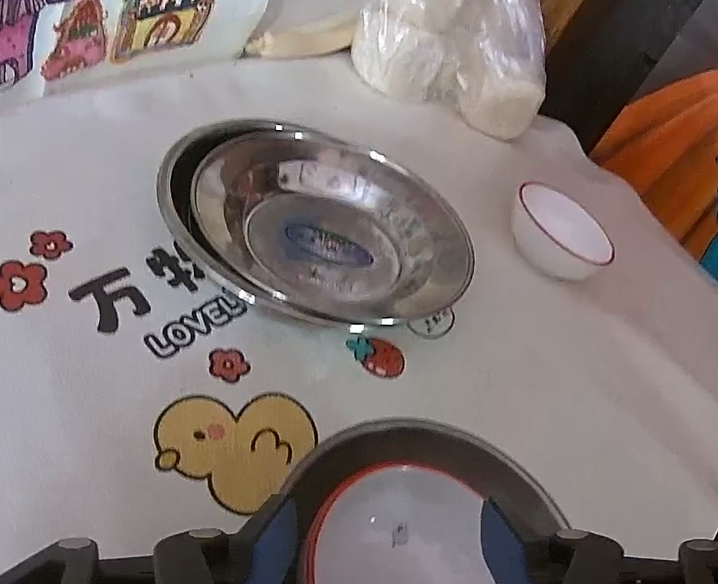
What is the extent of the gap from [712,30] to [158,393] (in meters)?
0.86

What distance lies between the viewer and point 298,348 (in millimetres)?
284

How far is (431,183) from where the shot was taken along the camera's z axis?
453mm

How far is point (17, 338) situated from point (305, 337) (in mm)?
136

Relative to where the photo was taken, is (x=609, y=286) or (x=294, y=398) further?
(x=609, y=286)

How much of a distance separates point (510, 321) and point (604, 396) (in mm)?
79

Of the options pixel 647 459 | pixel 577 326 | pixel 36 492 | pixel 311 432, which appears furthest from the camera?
pixel 577 326

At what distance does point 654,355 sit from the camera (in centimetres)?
41.8

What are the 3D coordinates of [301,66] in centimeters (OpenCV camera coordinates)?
(-5.0, -19.7, 49.3)

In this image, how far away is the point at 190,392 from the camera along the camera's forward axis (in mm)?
242

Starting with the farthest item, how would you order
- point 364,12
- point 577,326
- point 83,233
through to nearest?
point 364,12, point 577,326, point 83,233

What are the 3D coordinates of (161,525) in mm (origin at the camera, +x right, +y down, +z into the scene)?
(-73, 83, 196)

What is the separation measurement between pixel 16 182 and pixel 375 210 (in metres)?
0.21

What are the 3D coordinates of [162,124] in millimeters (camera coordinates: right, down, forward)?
(-126, -110, 361)

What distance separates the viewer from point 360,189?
36.4 centimetres

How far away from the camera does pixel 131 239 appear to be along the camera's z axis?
0.29 m

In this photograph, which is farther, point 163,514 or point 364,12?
point 364,12

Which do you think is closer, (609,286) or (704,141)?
(609,286)

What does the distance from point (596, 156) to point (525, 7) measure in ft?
1.55

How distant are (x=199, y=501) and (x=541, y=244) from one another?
11.55 inches

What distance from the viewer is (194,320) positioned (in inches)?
10.57

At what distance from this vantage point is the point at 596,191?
59.1 centimetres

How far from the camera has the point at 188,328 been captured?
0.26m
